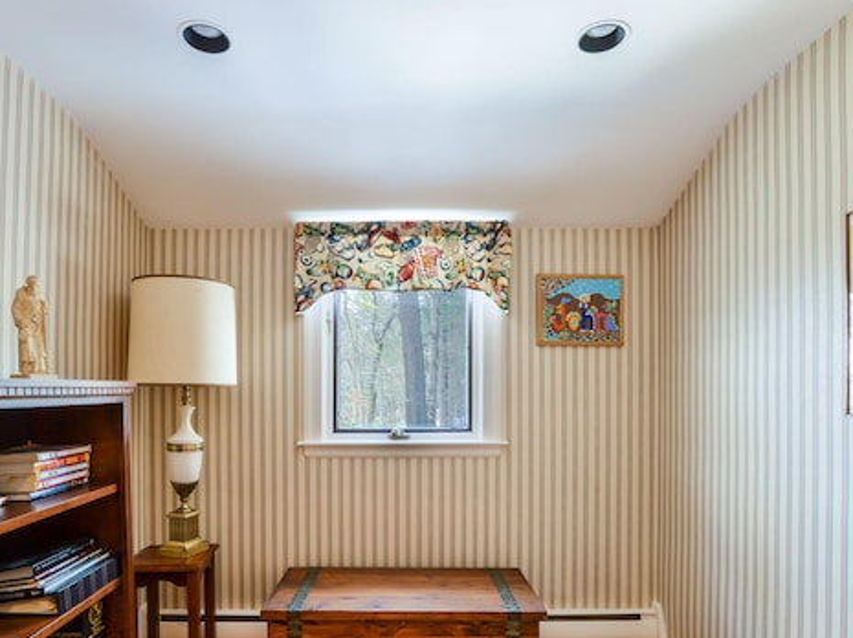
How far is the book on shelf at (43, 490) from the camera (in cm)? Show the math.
Edge pixels: (6, 500), (89, 481)
Actual size: about 22.8 cm
Size in pixels = sqrt((89 - 6)^2 + (500 - 481)^2) = 85 px
Focal length: about 540 px
Distance from the camera = focal length * actual size / size in pixels = 540 * 22.8 / 85 = 144.8 cm
